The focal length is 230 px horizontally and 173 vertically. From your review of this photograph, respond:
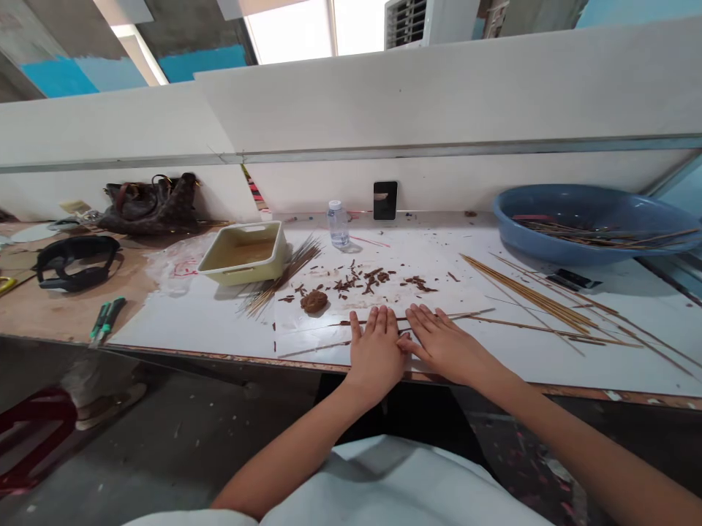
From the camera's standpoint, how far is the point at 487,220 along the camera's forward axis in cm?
78.6

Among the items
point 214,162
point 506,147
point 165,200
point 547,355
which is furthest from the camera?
point 165,200

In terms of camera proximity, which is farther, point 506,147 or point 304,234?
point 304,234

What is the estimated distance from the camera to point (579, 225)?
0.685 meters

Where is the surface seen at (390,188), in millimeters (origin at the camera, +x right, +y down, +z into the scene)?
(127, -322, 741)

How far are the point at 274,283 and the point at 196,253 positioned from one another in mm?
260

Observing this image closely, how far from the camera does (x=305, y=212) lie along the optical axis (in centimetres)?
90.2

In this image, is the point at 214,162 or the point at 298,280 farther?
the point at 214,162

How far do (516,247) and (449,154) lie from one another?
38.7 centimetres

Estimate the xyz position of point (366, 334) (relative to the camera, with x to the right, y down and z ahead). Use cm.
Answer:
(2.7, 17.4, 41.4)

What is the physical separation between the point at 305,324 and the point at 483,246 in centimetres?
56.5

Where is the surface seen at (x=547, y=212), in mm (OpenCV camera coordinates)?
(602, -206, 704)

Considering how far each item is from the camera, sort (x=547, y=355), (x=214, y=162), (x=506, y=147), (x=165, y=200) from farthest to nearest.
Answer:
1. (x=165, y=200)
2. (x=214, y=162)
3. (x=506, y=147)
4. (x=547, y=355)

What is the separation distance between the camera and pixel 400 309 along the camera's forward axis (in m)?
0.490

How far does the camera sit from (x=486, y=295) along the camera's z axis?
0.509 meters

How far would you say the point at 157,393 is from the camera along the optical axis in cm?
123.7

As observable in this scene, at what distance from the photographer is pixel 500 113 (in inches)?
22.07

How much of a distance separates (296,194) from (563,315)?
883 millimetres

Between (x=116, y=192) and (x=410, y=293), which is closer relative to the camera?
(x=410, y=293)

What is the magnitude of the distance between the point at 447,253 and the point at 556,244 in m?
0.244

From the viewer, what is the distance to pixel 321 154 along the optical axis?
2.099 ft

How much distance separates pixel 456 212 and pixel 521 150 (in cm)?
28.3

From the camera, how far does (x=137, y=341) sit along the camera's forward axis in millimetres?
498
